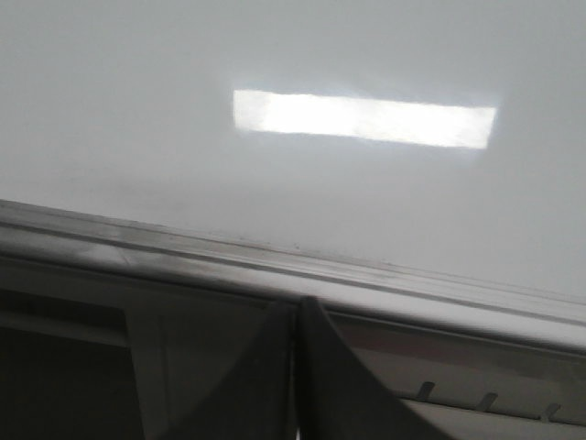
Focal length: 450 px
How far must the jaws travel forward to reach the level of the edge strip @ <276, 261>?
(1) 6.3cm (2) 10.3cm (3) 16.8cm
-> 1
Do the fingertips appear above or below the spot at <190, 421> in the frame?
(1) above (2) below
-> 1
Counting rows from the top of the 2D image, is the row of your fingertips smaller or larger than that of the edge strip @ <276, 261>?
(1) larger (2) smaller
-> 1
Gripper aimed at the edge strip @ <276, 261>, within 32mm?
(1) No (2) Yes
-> 2
